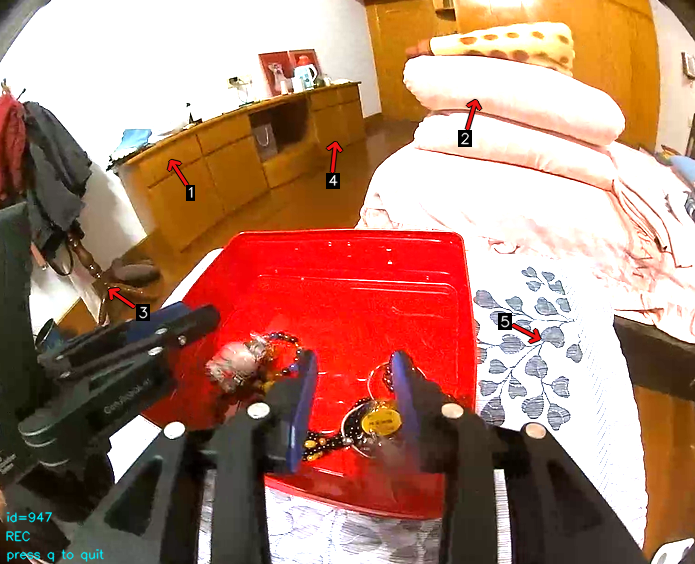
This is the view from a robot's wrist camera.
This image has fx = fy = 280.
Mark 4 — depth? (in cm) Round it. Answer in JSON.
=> {"answer_cm": 224}
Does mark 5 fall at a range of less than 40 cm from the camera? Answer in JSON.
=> {"answer": true}
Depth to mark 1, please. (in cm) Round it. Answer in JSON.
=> {"answer_cm": 117}
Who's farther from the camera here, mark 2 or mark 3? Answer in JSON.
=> {"answer": "mark 3"}
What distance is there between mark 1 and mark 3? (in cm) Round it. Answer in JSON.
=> {"answer_cm": 75}
